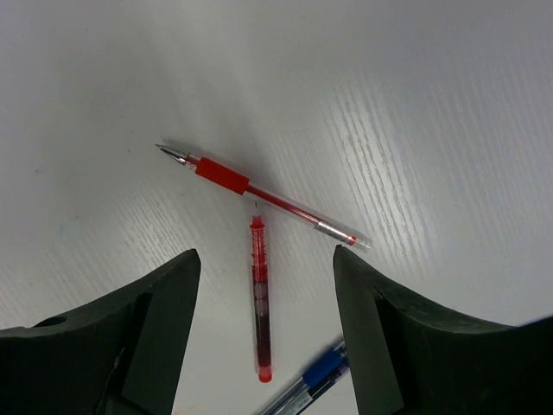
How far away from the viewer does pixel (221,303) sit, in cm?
21.9 cm from the camera.
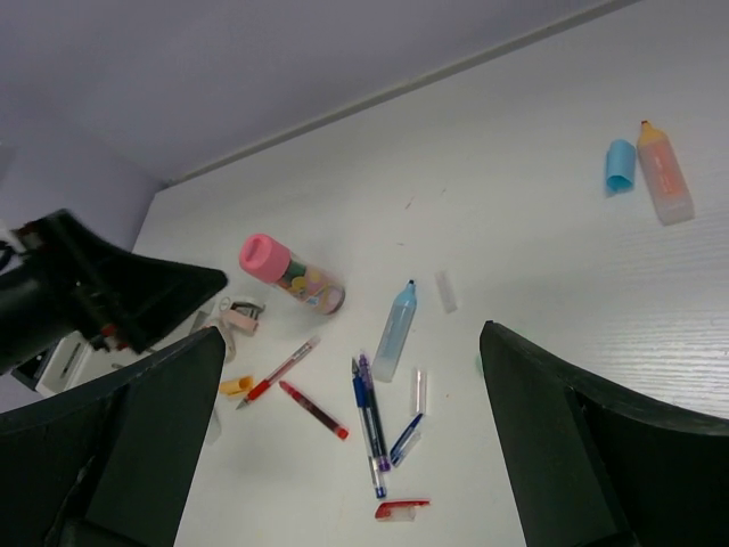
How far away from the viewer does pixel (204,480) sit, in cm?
51.7 cm from the camera.
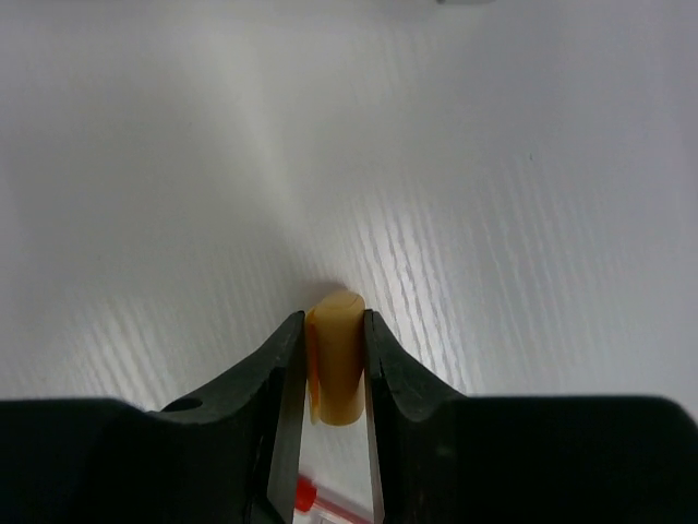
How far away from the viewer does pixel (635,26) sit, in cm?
16.0 cm from the camera.
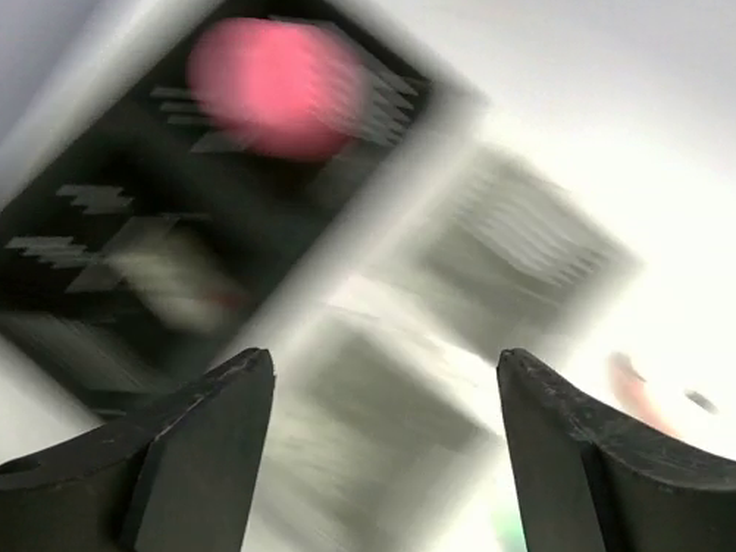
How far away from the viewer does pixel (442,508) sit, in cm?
32.6 cm from the camera.
